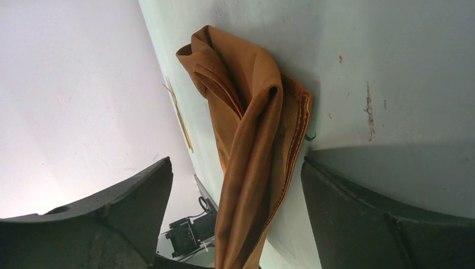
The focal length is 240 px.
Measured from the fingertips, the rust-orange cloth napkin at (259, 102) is 41 millimetres away.
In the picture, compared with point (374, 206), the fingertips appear higher.
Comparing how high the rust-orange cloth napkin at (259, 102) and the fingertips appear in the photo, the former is higher.
